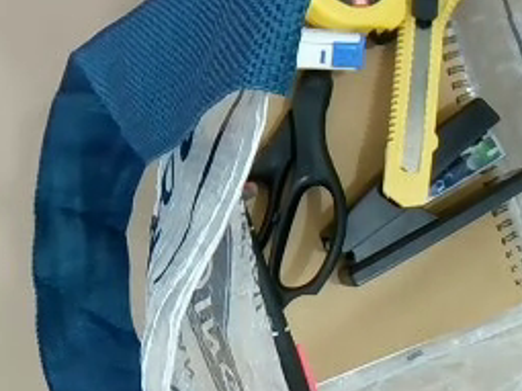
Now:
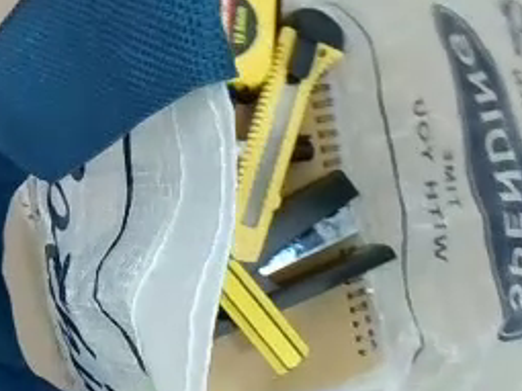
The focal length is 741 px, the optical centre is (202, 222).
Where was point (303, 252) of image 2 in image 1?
[451, 184]
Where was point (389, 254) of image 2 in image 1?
out of view
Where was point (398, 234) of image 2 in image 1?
out of view
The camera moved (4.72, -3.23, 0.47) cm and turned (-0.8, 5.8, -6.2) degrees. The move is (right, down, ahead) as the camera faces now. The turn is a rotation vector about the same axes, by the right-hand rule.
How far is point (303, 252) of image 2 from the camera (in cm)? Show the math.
Match in image 1: (451, 184)
Lens distortion: too large to triangulate
Depth: about 39.2 cm
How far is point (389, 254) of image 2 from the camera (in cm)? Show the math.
Match in image 1: out of view, so can't triangulate
Depth: about 38.9 cm
